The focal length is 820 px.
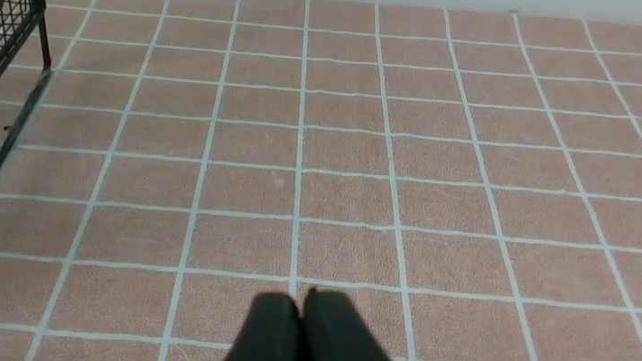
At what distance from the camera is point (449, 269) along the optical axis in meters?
0.373

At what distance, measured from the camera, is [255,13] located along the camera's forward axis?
1.821ft

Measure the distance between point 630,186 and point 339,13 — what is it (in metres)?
0.228

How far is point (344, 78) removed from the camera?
497mm

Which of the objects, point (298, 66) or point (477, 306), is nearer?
point (477, 306)

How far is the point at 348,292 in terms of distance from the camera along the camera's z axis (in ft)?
1.160

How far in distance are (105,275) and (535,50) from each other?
332 mm

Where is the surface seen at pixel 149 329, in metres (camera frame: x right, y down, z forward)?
(-0.068, 0.060, 0.326)

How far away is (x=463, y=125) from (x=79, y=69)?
0.226 meters

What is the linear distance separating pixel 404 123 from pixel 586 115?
0.110 metres

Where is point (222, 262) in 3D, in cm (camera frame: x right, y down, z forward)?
(-4.3, 3.6, 36.1)

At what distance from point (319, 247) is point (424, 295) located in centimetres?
5.2

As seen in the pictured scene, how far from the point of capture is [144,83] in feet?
1.541

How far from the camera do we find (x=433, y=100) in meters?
0.485

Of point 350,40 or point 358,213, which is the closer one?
point 358,213

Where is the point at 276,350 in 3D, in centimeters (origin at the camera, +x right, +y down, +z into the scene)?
(-0.5, 2.0, 9.6)

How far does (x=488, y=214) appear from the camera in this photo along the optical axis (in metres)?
0.407

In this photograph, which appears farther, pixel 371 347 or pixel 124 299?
pixel 124 299

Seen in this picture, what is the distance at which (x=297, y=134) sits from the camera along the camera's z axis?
44.4cm

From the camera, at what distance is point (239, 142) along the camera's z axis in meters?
0.434

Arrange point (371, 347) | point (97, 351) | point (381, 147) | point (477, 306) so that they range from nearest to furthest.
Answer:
1. point (371, 347)
2. point (97, 351)
3. point (477, 306)
4. point (381, 147)

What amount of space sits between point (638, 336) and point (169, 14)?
1.140 ft

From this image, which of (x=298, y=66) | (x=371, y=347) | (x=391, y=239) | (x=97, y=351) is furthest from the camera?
(x=298, y=66)
